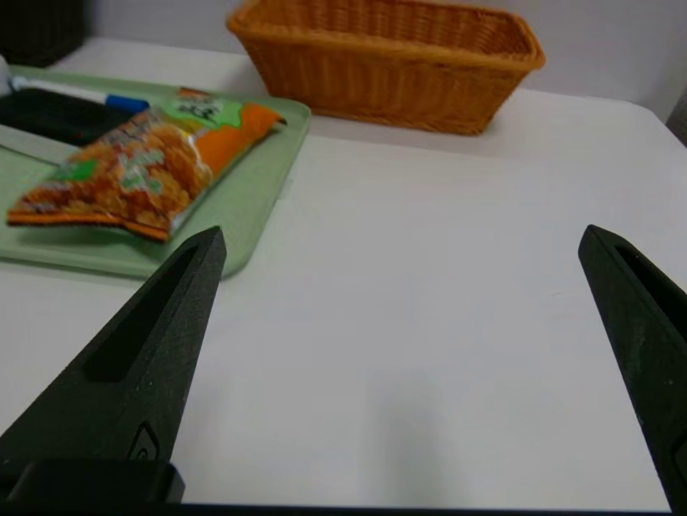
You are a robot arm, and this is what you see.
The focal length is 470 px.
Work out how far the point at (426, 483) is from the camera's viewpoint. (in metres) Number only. 0.20
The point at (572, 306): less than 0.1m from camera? no
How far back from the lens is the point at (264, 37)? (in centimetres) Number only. 40
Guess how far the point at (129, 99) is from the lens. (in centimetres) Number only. 44
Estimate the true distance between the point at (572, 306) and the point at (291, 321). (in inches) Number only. 7
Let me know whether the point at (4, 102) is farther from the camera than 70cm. no
